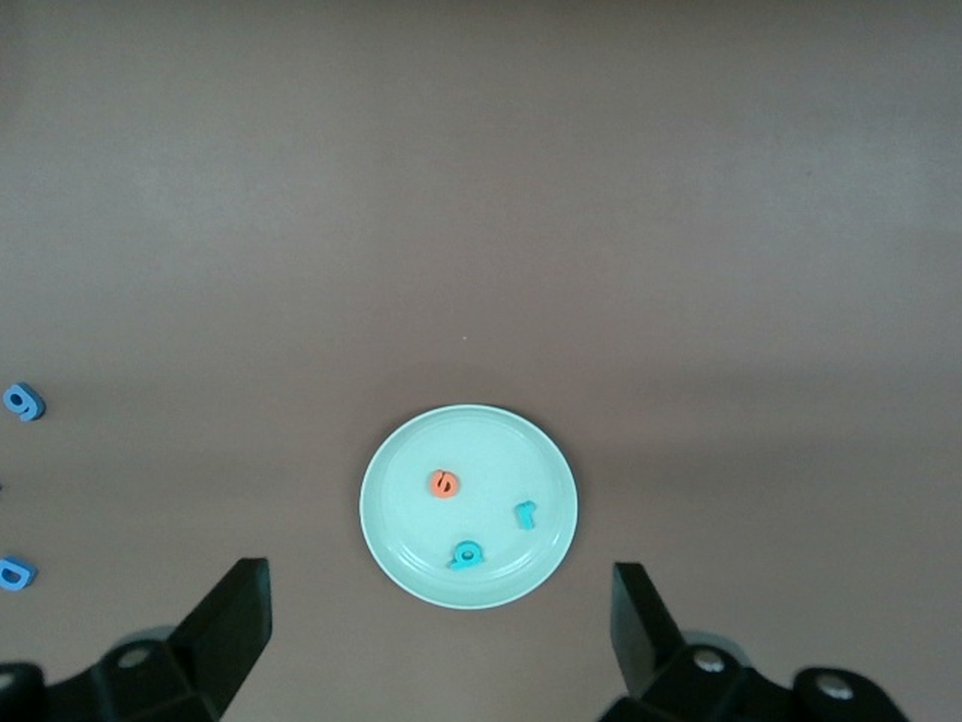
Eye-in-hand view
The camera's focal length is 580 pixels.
Operator: if the hand moves 200 millimetres straight ahead, does it still fall short of the blue plate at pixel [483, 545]
Options: Yes | No
Robot: Yes
Operator: The blue plate, left of the hand or right of it?
Options: left | right
Robot: right
